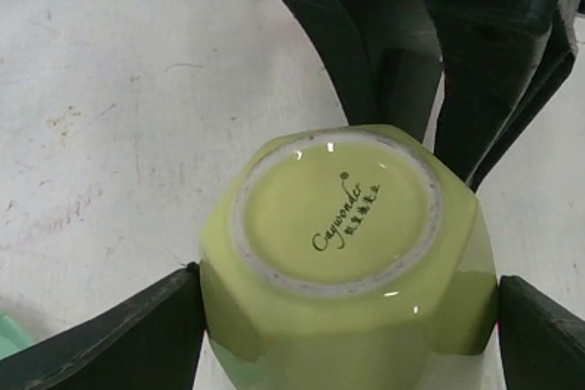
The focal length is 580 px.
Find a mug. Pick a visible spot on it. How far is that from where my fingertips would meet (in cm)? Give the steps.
Where the fingertips would meet: at (349, 287), depth ≈ 14.9 cm
Mug: at (350, 279), depth ≈ 12.1 cm
Forward = object depth − fingertip depth = 12.1 − 14.9 = -2.8 cm
Right of the fingertips ≈ 0.1 cm
Down from the fingertips ≈ -0.5 cm
Distance = √(forward² + right² + down²) = √((-2.8)² + 0.1² + (-0.5)²) = 2.8 cm
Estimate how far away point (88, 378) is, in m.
0.088
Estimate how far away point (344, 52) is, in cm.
14.6
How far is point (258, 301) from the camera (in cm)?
12.0
